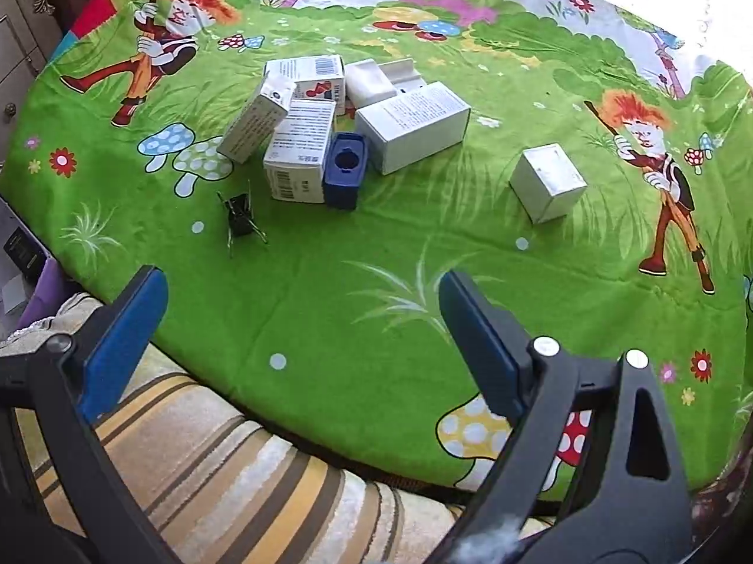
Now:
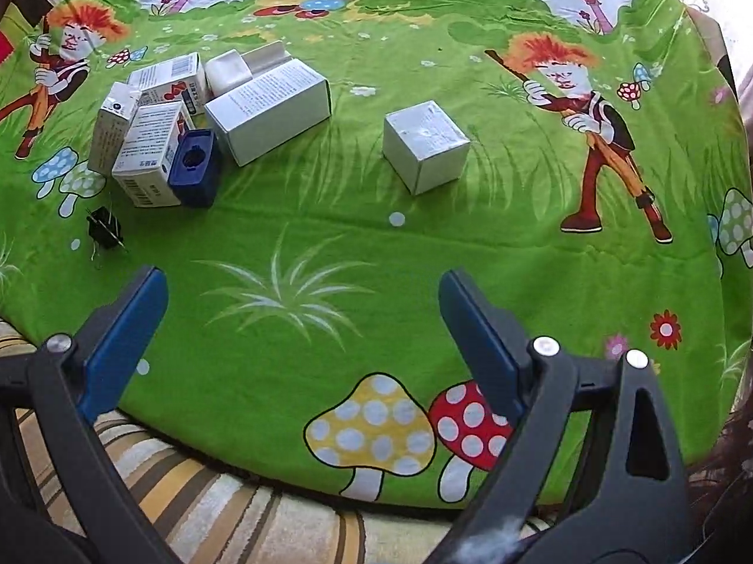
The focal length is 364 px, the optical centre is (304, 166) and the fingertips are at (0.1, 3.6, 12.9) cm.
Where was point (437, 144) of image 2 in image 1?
[565, 183]
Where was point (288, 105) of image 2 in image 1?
[438, 125]
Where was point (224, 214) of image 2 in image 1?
[369, 218]
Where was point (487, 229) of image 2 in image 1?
[586, 261]
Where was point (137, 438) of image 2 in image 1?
[266, 436]
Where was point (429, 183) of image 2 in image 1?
[549, 216]
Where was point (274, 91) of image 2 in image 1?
[425, 110]
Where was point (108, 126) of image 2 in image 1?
[263, 114]
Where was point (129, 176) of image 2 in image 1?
[285, 168]
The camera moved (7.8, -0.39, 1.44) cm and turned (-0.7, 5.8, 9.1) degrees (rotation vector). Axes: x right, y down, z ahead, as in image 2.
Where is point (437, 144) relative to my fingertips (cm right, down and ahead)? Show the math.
Match in image 1: (565, 183)
Lens distortion: too large to triangulate
Depth by eye ≈ 20.7 cm
Right of the camera ≈ 8.0 cm
Down from the camera ≈ -1.4 cm
From the fingertips = (right, down, depth) - fingertips = (8.0, -1.4, 20.7) - (0.1, 3.6, 12.9) = (7.9, -5.0, 7.8) cm
Would closing now pinch that exact spot? no
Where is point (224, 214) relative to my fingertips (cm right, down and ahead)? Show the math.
Match in image 1: (369, 218)
Lens distortion: small
With the camera's turn undone = (369, 218) rotated by (0.7, -5.8, -9.1) degrees = (339, 205)
Shift in x = 339 - 224 = 115 px
Pixels from centre = 339 - 304 = 35 px
Depth = (focal length * move right - pixels from centre * move ahead) / shift = (364 * 7.8 - 35 * 1.44) / 115 = (2839.2 - 50.4) / 115 = 2788.8 / 115 = 24.3 cm
Right of the camera = (x - centre x) * depth / focal length = (224 - 304) * 24.3 / 364 = -5.3 cm
Down from the camera = (y - centre y) * depth / focal length = (214 - 166) * 24.3 / 364 = 3.2 cm
From the fingertips = (right, down, depth) - fingertips = (-5.3, 3.2, 24.3) - (0.1, 3.6, 12.9) = (-5.4, -0.4, 11.4) cm
Would closing now pinch that exact spot? no
